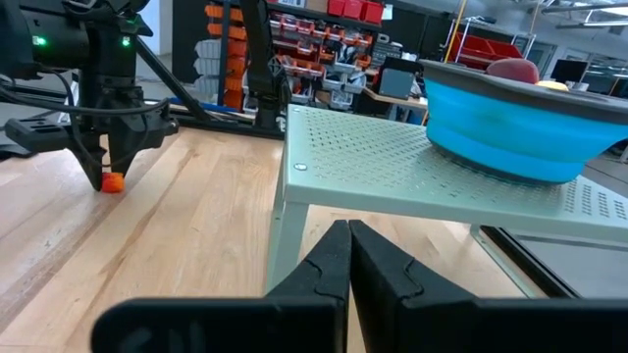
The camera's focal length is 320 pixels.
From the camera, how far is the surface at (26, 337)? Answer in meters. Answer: The camera is 0.233 meters from the surface at (26, 337).
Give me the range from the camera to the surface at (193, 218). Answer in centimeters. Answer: 40.5 centimeters, roughly.
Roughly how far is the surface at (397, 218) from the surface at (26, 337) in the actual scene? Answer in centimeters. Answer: Best guess: 44.3 centimeters.
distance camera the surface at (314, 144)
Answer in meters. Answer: Estimated at 0.273 meters.
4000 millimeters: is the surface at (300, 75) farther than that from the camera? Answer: no
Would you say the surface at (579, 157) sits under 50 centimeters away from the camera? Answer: yes
